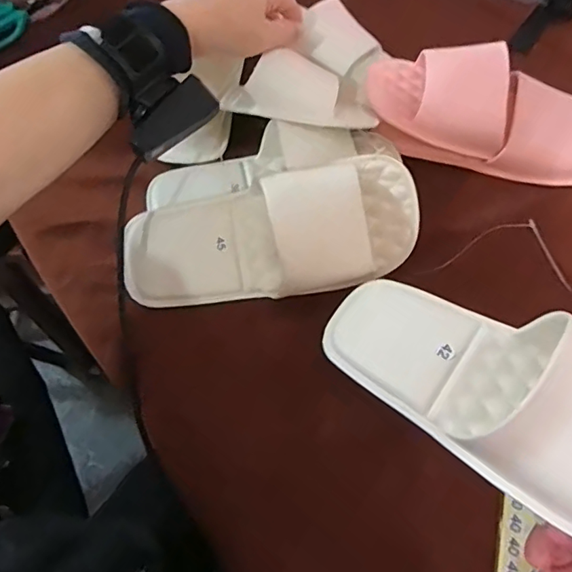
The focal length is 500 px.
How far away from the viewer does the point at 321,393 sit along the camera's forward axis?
0.419 m

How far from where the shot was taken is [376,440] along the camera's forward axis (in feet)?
1.339

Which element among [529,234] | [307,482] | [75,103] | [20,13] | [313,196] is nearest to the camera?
[75,103]

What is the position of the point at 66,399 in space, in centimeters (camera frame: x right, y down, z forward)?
(-50.3, 25.6, 117.4)

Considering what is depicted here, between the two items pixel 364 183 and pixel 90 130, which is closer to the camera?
pixel 90 130

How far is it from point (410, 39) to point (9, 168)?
47.6cm

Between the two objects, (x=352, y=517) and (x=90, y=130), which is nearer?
(x=90, y=130)

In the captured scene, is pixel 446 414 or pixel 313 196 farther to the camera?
pixel 313 196

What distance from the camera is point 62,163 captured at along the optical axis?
333 millimetres

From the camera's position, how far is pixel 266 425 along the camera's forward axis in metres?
0.417

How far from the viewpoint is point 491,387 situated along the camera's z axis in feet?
1.062

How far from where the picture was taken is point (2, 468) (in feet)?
2.147

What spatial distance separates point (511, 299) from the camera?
42.6 cm

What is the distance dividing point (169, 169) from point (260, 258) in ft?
0.429

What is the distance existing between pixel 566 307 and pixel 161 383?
1.098 feet

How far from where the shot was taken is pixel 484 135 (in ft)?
1.508

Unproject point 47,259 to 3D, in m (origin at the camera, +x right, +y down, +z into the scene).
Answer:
(-0.200, -0.023, 0.416)

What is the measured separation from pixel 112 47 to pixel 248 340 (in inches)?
9.36

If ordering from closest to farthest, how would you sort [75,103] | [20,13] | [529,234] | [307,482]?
[75,103] → [307,482] → [529,234] → [20,13]

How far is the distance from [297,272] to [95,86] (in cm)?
18.9

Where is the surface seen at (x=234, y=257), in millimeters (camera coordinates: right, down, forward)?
(-42, -24, 405)

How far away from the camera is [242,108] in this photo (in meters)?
0.434

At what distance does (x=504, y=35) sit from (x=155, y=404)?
0.574 m
